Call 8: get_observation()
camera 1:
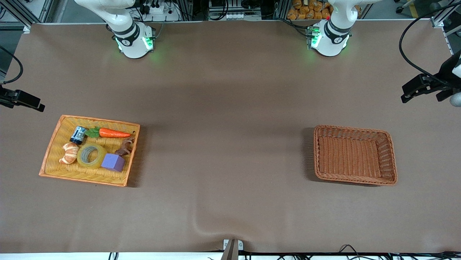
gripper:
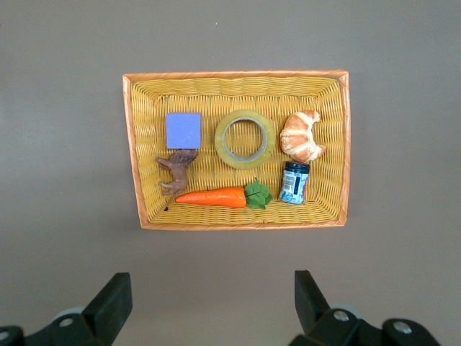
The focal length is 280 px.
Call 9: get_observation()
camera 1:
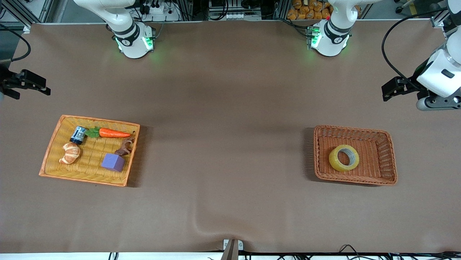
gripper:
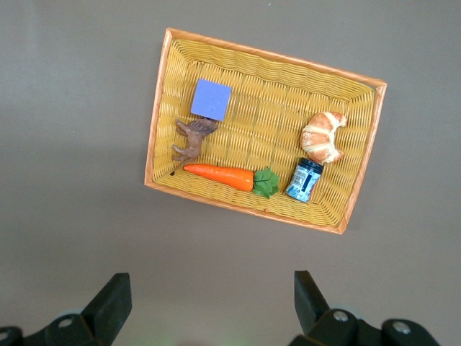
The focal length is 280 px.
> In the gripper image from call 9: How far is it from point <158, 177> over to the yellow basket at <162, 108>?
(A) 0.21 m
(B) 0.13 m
(B) 0.13 m
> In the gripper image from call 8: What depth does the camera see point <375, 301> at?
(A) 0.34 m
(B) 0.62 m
(B) 0.62 m
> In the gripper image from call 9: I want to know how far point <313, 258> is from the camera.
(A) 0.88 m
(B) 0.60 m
(B) 0.60 m
